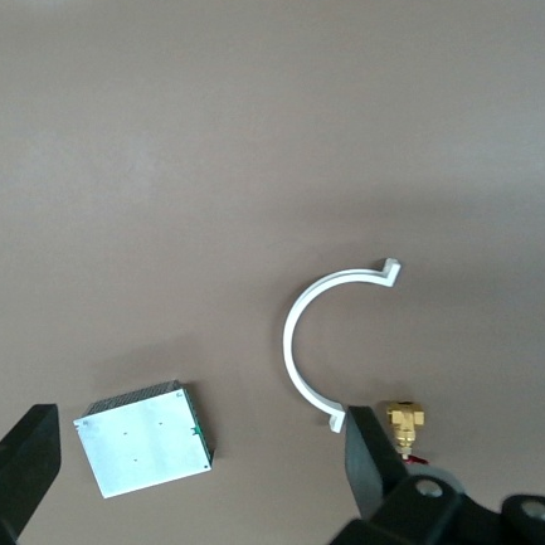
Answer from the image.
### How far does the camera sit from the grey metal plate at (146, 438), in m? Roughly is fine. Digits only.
0.53

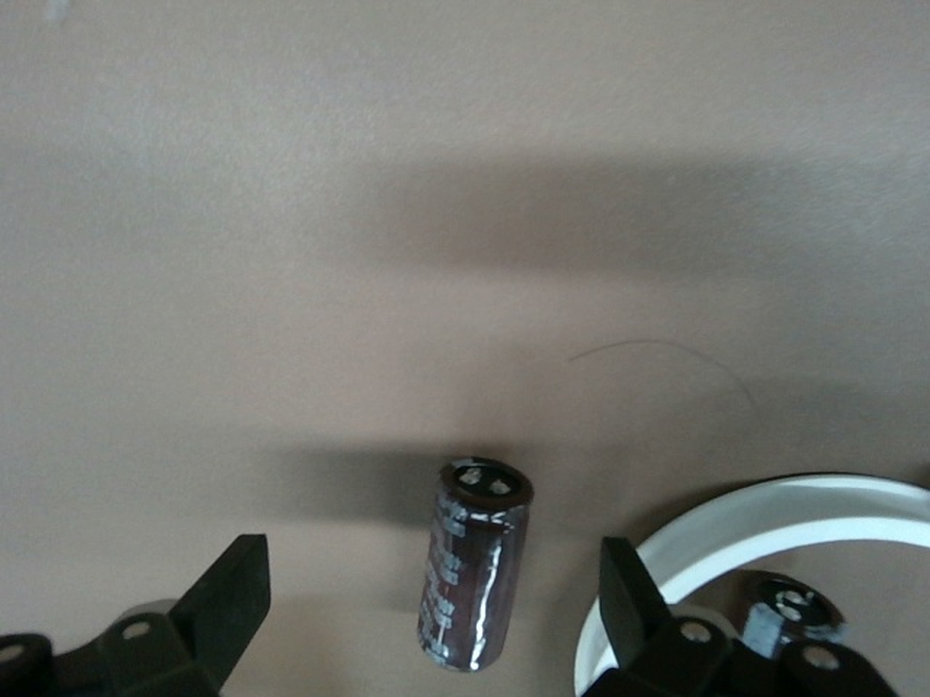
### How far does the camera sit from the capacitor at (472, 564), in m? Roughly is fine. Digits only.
0.17

